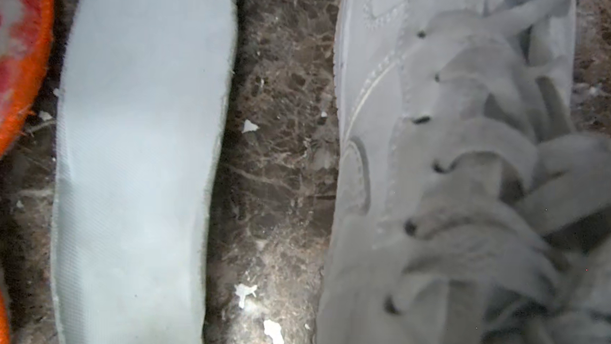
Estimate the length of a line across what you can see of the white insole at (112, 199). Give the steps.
True span ≈ 7.4 cm
Edge pixels: (54, 194), (209, 208)
Span in the image = √((209 − 54)² + (208 − 194)²) = 156 px
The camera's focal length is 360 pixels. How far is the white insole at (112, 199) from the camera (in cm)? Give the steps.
Depth = focal length × true span / span in the image = 360 × 7.4 / 156 = 17.1 cm
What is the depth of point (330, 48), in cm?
18.2
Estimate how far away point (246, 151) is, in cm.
18.5
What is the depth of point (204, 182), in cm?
16.1
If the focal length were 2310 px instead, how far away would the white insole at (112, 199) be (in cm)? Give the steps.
Depth = focal length × true span / span in the image = 2310 × 7.4 / 156 = 109.6 cm
